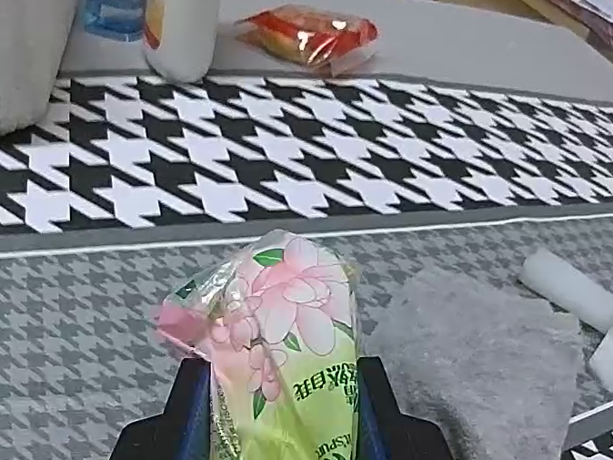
The grey cloth at pixel (484,361) and the red snack packet at pixel (327,45) are 22.4 centimetres apart.
The picture puts the red snack packet at pixel (327,45) at a depth of 31.7 centimetres.
At full length, the red snack packet at pixel (327,45) measures close to 8.9 centimetres.
